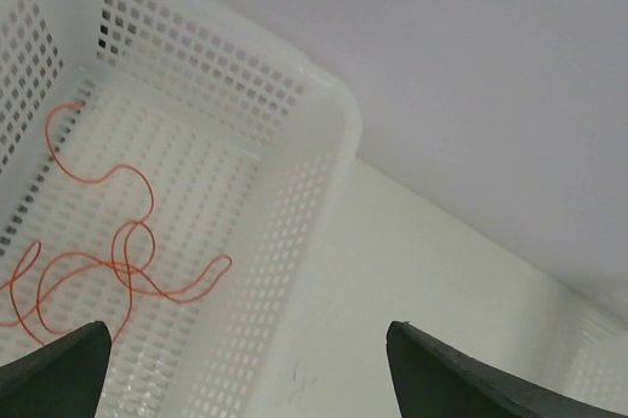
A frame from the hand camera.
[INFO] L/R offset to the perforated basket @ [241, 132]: 0.7cm left.
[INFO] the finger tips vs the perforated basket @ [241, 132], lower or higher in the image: Lower.
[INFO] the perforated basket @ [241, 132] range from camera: 42.9cm.
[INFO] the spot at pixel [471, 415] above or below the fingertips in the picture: Below.
